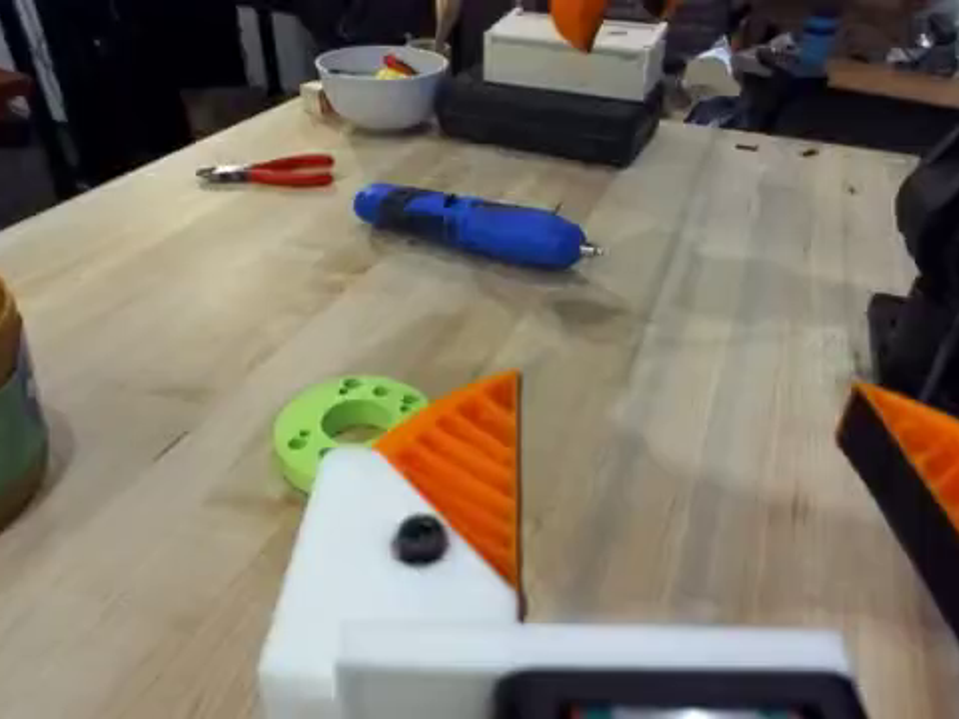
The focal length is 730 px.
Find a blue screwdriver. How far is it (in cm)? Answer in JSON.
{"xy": [522, 236], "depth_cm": 56.8}
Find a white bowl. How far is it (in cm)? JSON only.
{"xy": [380, 102], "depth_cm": 80.0}
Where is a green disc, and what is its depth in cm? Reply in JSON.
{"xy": [348, 408], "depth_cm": 41.5}
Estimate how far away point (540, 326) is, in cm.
52.4
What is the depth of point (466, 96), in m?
0.811
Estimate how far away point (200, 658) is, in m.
0.305
